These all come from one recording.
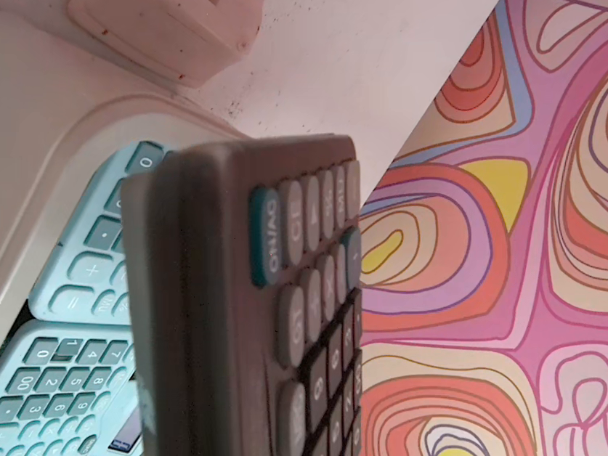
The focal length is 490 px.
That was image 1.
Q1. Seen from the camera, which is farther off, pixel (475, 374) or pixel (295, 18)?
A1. pixel (475, 374)

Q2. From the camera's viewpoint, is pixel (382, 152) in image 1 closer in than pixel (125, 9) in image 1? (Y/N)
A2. N

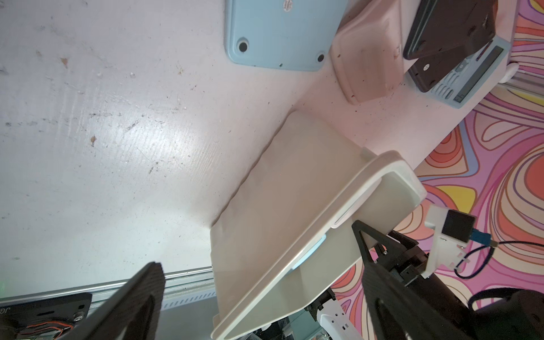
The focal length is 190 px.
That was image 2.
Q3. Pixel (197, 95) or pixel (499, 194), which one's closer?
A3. pixel (197, 95)

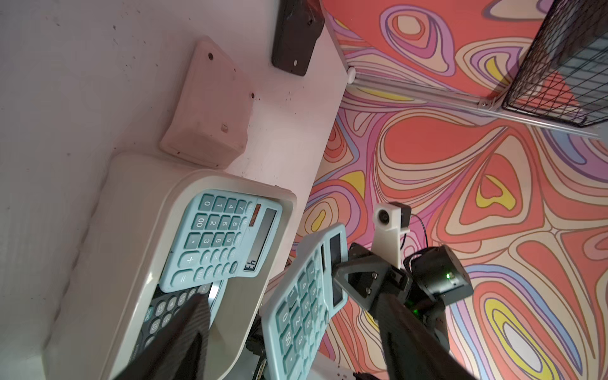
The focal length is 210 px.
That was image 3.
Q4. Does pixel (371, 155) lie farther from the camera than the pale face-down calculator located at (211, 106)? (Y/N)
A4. Y

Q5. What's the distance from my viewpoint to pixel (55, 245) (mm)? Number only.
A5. 217

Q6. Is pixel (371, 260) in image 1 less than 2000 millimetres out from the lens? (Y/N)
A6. Y

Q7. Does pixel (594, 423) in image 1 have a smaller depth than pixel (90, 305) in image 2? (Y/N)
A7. N

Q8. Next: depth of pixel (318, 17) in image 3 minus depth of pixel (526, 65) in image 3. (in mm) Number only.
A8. 136

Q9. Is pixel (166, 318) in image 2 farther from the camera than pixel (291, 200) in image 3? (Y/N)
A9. Y

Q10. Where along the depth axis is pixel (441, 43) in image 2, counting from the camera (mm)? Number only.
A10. 246

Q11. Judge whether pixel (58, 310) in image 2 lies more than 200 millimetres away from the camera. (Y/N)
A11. Y

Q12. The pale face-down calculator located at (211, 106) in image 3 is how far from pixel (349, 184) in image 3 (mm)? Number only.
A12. 593

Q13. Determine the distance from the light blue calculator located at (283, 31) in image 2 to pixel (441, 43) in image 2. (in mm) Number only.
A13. 222

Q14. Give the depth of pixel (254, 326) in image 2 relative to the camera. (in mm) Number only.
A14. 288

